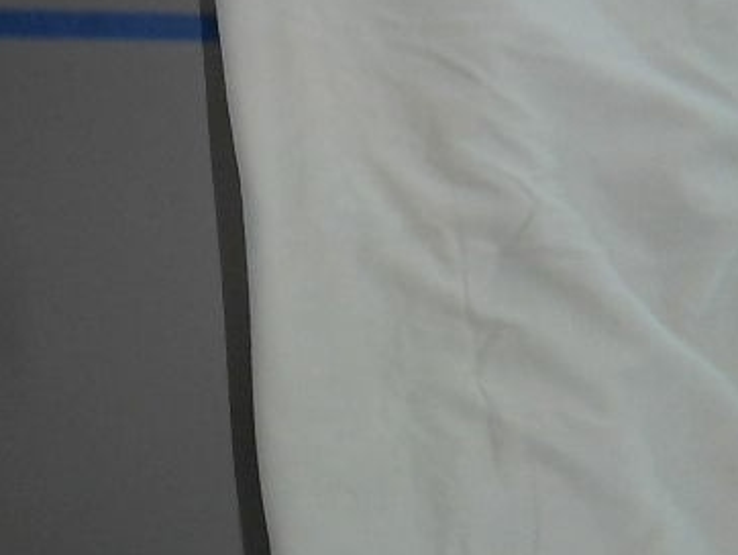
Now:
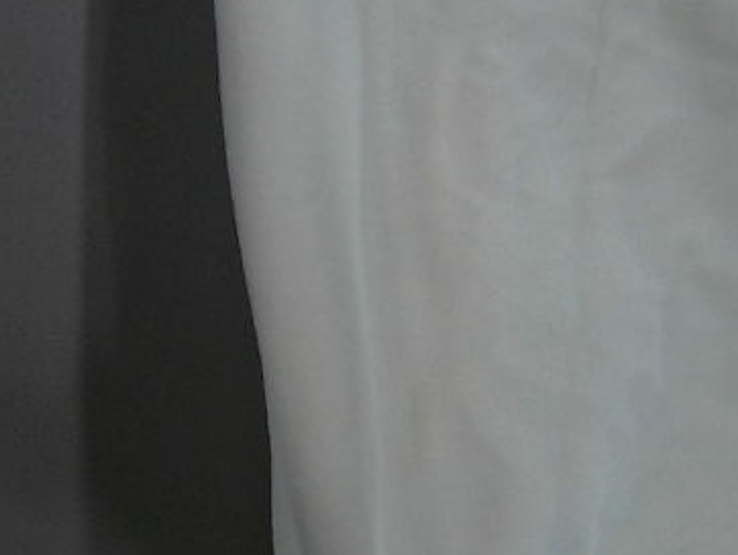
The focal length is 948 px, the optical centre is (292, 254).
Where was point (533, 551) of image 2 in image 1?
out of view
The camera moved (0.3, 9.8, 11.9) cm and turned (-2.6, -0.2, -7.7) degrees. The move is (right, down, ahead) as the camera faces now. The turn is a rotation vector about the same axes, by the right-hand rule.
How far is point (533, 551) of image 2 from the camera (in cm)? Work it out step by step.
Same point in image 1: out of view, so can't triangulate
Estimated depth: about 19.3 cm
